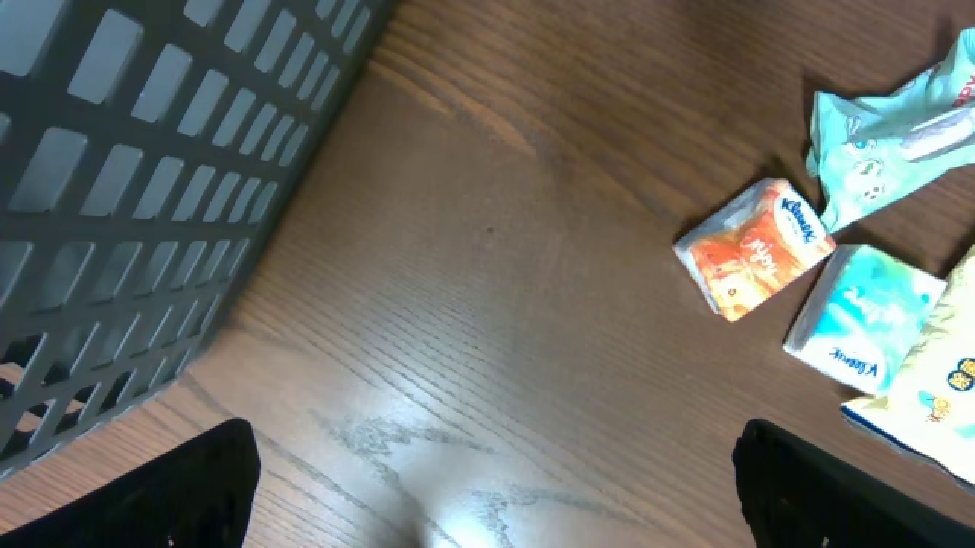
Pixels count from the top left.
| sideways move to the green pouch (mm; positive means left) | -216 |
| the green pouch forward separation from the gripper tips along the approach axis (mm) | 198 |
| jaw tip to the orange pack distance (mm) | 239 |
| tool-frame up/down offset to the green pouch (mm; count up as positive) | +22 |
